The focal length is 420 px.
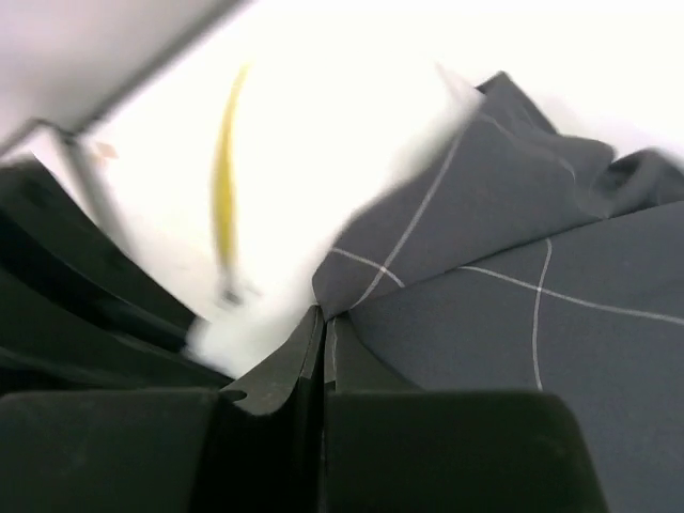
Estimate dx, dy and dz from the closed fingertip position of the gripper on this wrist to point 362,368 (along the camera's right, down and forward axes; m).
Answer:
(0.009, 0.003, -0.061)

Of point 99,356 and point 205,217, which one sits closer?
point 99,356

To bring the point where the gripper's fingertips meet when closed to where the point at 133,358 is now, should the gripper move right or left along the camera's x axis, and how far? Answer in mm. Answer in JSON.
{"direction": "left", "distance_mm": 62}

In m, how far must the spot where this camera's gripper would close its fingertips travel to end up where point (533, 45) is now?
0.455

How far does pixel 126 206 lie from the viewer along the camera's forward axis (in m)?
0.555

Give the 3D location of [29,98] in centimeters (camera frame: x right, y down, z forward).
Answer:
(-45.4, -23.2, 60.2)

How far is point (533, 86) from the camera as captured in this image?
451 millimetres

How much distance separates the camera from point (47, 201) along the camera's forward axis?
134 millimetres

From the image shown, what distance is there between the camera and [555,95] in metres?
0.444

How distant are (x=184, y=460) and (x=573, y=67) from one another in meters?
0.534

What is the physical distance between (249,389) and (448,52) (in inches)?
19.70

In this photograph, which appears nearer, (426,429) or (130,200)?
(426,429)

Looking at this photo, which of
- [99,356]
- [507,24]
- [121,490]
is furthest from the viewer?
[507,24]

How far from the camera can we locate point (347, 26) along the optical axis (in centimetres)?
52.0

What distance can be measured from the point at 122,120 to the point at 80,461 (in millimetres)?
658

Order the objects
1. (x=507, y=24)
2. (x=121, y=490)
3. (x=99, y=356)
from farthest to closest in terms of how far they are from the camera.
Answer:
1. (x=507, y=24)
2. (x=99, y=356)
3. (x=121, y=490)

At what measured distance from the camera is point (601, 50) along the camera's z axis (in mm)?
441

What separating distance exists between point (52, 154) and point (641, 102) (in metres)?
0.746

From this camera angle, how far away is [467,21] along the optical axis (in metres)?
0.483

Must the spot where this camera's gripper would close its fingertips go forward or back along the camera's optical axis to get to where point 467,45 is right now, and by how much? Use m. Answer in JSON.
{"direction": "forward", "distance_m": 0.328}

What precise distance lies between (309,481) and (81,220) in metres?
0.124

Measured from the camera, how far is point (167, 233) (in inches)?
20.90

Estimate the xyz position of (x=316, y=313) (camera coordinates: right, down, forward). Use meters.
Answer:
(-0.008, 0.017, 0.132)

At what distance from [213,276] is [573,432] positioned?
503 millimetres

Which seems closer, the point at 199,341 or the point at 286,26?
the point at 199,341

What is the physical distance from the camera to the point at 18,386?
0.124 m

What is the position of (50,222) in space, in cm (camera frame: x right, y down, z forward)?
(-9.3, -1.2, 13.2)
